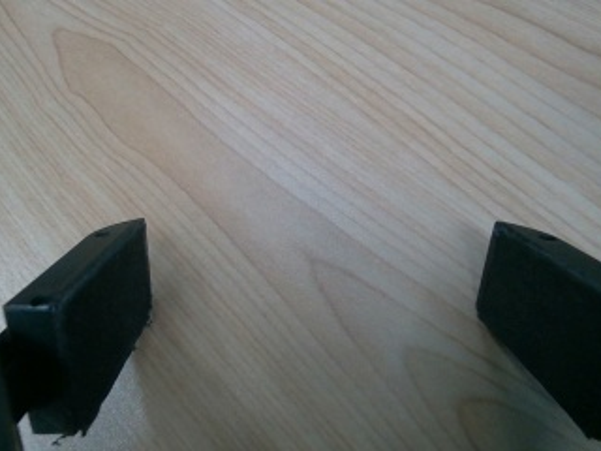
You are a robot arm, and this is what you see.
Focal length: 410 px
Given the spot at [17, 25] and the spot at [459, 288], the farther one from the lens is the spot at [17, 25].
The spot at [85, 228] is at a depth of 109 mm.
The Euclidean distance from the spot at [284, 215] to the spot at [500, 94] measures 85 mm.
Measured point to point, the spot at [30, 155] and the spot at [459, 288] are 129 mm apart.
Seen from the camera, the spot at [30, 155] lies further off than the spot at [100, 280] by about 52 mm.
